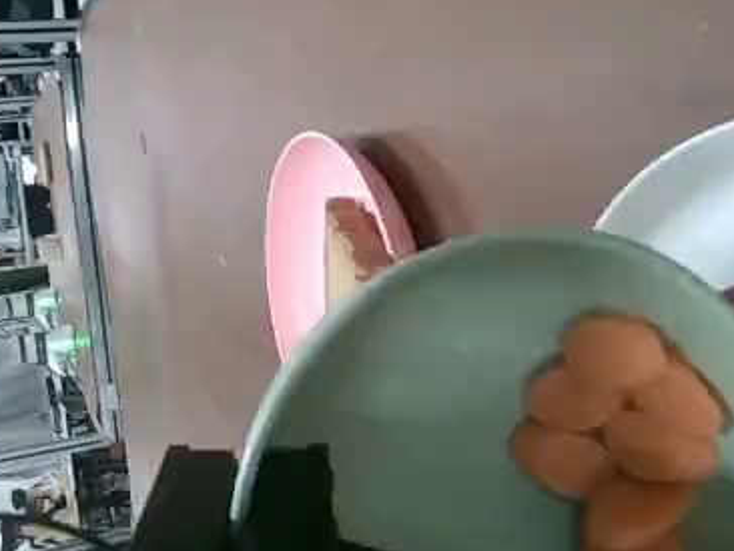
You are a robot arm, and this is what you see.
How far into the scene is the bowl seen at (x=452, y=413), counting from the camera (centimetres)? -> 17.6 cm.
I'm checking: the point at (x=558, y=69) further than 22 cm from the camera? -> Yes.
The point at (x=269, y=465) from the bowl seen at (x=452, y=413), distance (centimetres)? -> 5.4 cm.
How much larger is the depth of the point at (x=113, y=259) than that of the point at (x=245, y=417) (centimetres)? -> 76.8 cm.
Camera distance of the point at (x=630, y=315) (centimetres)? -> 16.5 cm.
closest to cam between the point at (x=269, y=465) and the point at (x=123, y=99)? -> The point at (x=269, y=465).
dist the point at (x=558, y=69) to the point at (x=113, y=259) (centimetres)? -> 137.4 cm.
